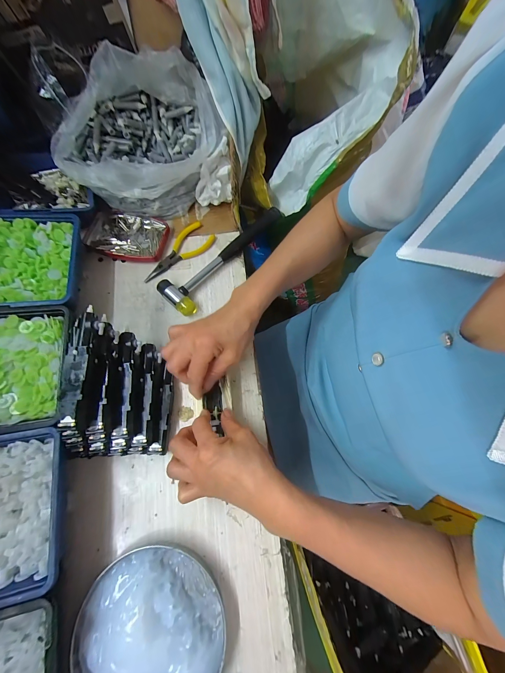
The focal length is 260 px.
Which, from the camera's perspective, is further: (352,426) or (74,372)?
(352,426)

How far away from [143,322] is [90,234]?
183 millimetres

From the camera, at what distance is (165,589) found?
0.865 feet

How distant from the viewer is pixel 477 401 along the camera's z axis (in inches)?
6.74

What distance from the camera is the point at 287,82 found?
0.582 metres

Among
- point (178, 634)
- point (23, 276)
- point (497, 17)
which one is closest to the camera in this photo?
point (497, 17)

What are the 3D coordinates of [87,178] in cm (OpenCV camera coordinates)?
(-23.0, -22.1, 35.7)

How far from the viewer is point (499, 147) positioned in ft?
0.482

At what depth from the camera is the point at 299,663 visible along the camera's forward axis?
259 millimetres

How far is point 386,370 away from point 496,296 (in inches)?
3.66

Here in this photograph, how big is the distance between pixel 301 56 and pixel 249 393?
2.296 ft

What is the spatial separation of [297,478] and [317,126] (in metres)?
0.547

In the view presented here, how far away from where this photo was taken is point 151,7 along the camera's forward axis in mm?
389

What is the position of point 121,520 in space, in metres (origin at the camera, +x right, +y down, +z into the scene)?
(-0.151, 0.212, 0.296)

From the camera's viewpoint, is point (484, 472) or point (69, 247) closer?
point (484, 472)

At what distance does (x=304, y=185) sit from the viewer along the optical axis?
0.437m

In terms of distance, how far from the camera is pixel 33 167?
40.1 centimetres

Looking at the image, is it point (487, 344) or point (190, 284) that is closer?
point (487, 344)

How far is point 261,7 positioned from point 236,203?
0.222 meters

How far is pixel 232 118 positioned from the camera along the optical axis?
1.209ft

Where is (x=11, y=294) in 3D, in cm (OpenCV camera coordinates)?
(-30.9, -5.4, 32.8)

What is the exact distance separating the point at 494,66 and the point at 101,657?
0.538 m

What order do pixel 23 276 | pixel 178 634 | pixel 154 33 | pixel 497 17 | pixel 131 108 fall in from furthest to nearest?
pixel 154 33, pixel 131 108, pixel 23 276, pixel 178 634, pixel 497 17
